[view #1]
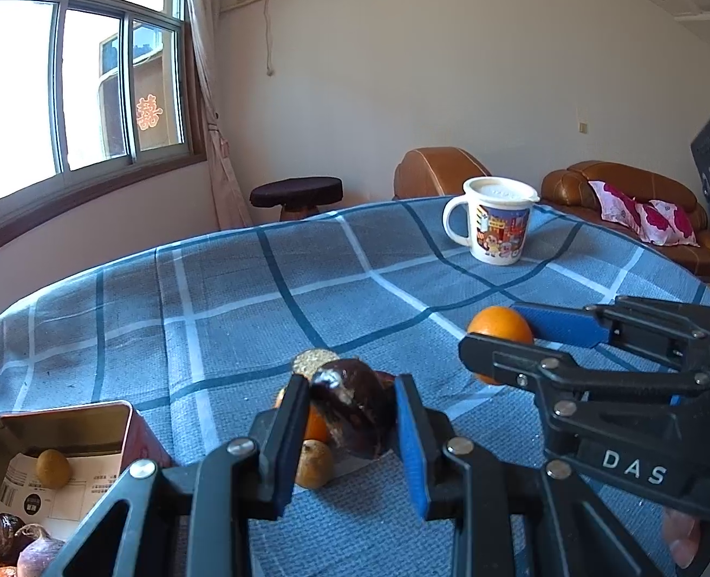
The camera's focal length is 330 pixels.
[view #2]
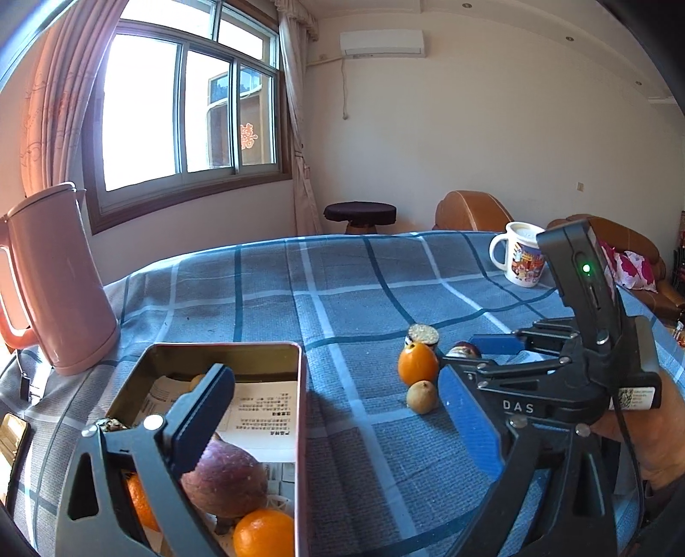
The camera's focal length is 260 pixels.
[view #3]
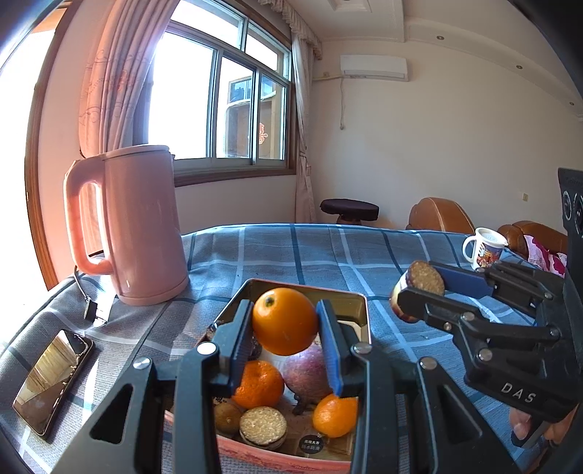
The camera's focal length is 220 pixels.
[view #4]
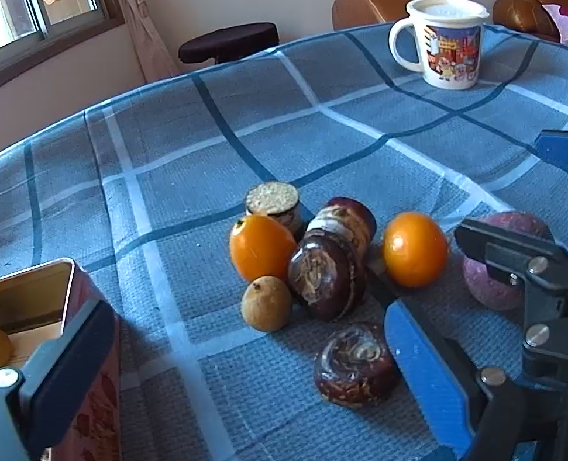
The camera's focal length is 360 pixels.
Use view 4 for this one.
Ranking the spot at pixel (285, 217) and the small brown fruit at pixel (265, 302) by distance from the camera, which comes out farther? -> The spot at pixel (285, 217)
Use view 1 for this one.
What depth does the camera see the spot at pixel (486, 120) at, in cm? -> About 210 centimeters
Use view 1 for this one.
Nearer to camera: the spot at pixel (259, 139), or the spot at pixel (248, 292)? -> The spot at pixel (248, 292)
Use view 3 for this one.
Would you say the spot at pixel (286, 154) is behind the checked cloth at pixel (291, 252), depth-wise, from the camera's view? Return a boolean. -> True
